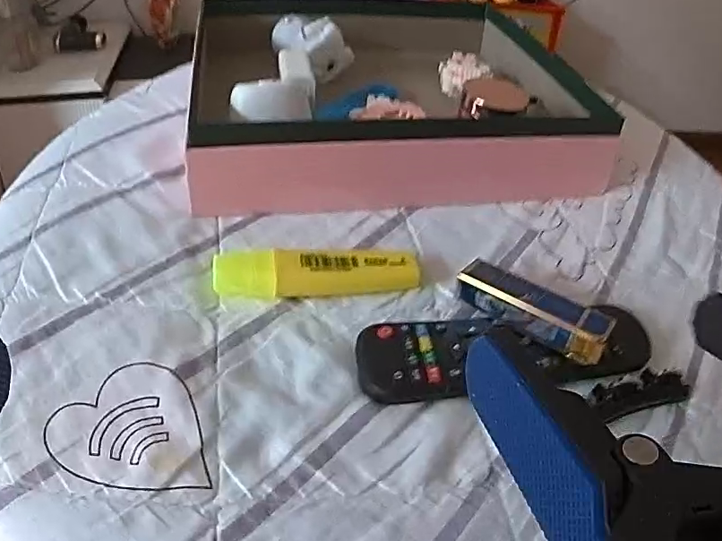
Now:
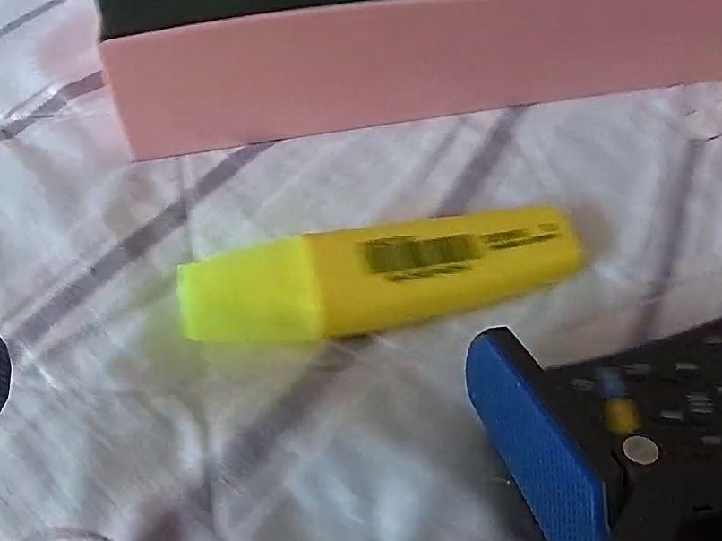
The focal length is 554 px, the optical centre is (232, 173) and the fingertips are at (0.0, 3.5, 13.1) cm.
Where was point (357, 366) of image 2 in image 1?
[292, 311]
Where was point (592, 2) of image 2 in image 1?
[474, 145]
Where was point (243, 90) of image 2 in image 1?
[255, 183]
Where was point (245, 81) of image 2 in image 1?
[256, 178]
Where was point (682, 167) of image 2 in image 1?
[515, 245]
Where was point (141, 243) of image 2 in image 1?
[194, 251]
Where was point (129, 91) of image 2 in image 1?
[195, 177]
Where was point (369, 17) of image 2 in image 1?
[333, 151]
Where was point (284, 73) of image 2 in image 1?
[277, 177]
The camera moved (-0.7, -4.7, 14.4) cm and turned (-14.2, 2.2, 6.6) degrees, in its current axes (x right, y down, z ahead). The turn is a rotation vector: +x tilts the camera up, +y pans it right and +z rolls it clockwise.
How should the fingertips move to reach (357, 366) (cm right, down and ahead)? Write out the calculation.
In image 1: (292, 311)
Lens distortion: small
Corrected for the turn = (292, 311) rotated by (14.2, -2.2, -6.6) degrees = (276, 165)
Parallax in y = 165 - 366 = -201 px
Pixels from centre = 165 - 173 = -8 px
Depth = (focal length * move down - pixels from centre * move ahead) / parallax = (554 * (-4.7) - (-8) * 14.4) / (-201) = (-2603.8 - (-115.2)) / (-201) = -2488.6 / (-201) = 12.4 cm
Right of the camera ~ 2.9 cm
Down from the camera ~ 4.6 cm
Offset = (right, down, depth) - fingertips = (2.9, 4.6, 12.4) - (0.0, 3.5, 13.1) = (2.9, 1.1, -0.7) cm
Is that point where the fingertips would close? maybe
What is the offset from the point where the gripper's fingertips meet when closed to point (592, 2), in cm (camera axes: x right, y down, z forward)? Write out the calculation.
In image 1: (474, 145)
Lens distortion: too large to triangulate
Depth ~ 14.1 cm
Right of the camera ~ 11.3 cm
Down from the camera ~ -5.4 cm
Offset = (right, down, depth) - fingertips = (11.3, -5.4, 14.1) - (0.0, 3.5, 13.1) = (11.3, -8.9, 1.0) cm
Is that point where the fingertips would close? no
